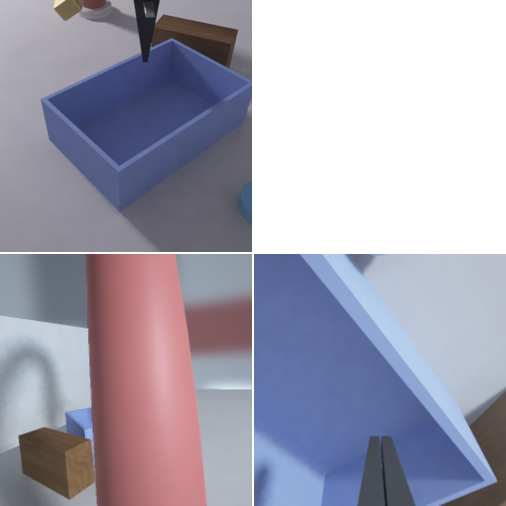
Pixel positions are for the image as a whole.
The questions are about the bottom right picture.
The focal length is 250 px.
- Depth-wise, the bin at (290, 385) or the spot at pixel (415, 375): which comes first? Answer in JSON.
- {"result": "spot at pixel (415, 375)"}
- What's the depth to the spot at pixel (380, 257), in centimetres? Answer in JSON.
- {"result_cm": 16.7}
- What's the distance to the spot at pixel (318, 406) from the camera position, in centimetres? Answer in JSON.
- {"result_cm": 23.0}
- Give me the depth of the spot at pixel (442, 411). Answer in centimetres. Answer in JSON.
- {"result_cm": 13.8}
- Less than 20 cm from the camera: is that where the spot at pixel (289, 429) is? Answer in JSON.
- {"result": false}
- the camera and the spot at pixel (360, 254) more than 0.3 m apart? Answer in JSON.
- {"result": false}
